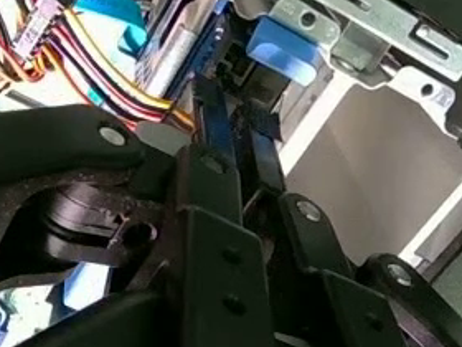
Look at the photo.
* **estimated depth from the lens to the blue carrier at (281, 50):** 15.4 cm
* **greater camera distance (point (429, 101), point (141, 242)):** point (429, 101)
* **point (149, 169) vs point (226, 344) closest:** point (226, 344)
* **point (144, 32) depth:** 21.9 cm
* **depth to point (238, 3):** 15.6 cm
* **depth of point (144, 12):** 22.1 cm
